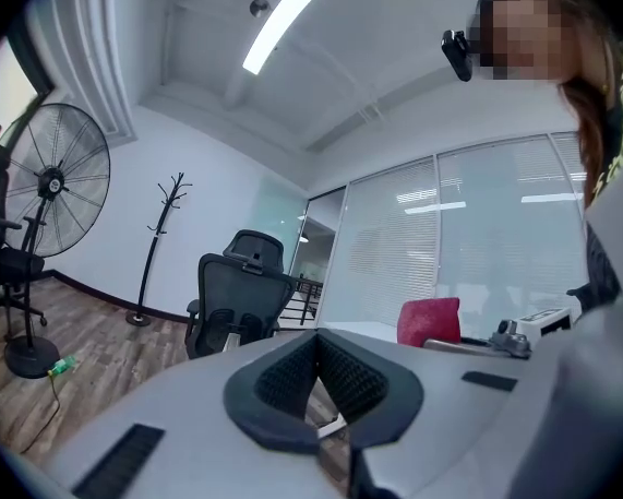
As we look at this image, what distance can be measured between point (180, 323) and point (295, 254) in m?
1.923

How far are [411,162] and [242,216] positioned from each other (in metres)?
2.191

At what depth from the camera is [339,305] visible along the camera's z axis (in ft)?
5.447

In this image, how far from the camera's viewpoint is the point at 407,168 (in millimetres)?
1463

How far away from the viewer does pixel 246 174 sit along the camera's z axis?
2.210 m

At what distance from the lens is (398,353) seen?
7.5 centimetres

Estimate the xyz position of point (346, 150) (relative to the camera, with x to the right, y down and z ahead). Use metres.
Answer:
(0.564, -1.611, 2.388)

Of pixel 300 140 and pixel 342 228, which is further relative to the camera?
pixel 300 140

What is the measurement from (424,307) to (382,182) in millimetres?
1822

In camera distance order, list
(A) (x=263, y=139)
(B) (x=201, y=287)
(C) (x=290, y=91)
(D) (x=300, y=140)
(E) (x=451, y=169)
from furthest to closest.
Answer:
(D) (x=300, y=140)
(A) (x=263, y=139)
(C) (x=290, y=91)
(E) (x=451, y=169)
(B) (x=201, y=287)

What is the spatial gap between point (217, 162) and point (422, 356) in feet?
8.752

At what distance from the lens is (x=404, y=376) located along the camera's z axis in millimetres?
57

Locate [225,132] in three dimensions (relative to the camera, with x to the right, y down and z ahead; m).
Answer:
(-1.336, -1.790, 2.042)

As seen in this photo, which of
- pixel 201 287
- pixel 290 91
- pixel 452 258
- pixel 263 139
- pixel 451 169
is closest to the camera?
pixel 201 287

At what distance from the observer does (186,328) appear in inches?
65.37

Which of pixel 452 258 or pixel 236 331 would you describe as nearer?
pixel 236 331

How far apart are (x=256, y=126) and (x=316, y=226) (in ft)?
6.794

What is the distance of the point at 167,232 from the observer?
1643 millimetres

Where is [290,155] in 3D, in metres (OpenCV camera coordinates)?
(-0.385, -1.725, 2.761)

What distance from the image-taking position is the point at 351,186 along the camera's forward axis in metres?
2.056

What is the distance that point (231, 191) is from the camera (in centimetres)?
209.5

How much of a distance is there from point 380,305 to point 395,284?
0.730 ft

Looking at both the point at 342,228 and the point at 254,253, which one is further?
the point at 342,228
